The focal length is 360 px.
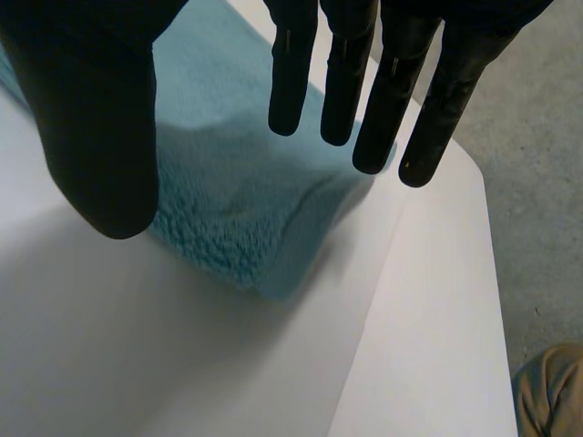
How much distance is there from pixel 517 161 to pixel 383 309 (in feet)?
1.780

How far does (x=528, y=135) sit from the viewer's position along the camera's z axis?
585 mm

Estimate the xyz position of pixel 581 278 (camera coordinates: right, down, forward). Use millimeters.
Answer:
(537, 115, 650)

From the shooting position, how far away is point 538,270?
675 mm

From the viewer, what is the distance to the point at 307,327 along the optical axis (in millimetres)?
167

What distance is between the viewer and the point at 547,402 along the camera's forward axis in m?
0.468

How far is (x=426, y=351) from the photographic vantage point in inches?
8.38

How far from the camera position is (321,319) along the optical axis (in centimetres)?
17.5

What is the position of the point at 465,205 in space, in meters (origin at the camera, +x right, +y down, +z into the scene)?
(0.214, -0.012, 0.433)

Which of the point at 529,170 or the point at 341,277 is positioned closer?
the point at 341,277

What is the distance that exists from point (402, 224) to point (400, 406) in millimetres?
150

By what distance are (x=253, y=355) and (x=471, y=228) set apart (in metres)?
0.339

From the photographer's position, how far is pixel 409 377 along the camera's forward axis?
19.0 centimetres

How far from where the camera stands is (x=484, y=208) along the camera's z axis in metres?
0.480

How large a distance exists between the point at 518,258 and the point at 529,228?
0.067m

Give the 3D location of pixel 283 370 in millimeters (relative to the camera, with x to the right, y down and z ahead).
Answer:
(-2, 63, 146)

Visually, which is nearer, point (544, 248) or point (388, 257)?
point (388, 257)

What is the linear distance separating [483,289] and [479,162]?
0.391 m

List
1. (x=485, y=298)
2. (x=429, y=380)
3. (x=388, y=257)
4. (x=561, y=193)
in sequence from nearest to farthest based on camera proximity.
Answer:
(x=429, y=380)
(x=388, y=257)
(x=485, y=298)
(x=561, y=193)

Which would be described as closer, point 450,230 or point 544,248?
point 450,230

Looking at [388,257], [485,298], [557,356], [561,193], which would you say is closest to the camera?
[388,257]

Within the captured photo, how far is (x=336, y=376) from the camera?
0.159 m

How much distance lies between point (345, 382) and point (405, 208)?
7.44 inches
